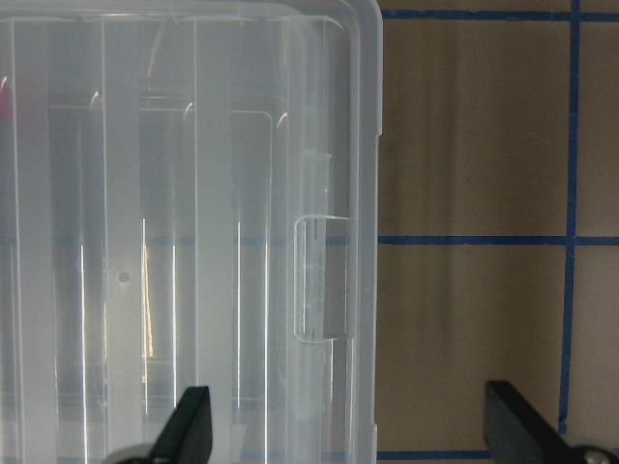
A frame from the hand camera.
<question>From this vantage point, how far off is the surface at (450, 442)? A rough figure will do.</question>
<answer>About 49 centimeters.</answer>
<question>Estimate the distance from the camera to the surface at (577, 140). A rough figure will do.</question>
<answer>About 48 centimeters.</answer>
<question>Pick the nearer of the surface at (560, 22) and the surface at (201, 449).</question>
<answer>The surface at (201, 449).</answer>
